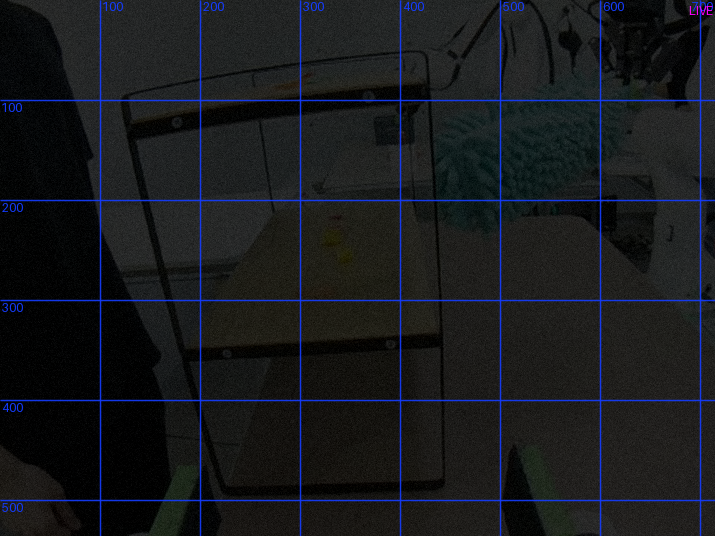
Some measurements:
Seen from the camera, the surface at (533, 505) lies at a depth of 112 mm.
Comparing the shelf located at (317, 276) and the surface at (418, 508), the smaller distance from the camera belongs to the surface at (418, 508).
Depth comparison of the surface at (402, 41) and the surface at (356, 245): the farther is the surface at (402, 41).
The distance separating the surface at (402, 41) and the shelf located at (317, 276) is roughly 3112 mm.
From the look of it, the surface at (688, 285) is 934 mm from the camera.
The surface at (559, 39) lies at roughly 2181 mm from the camera.
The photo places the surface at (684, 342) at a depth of 621 mm.
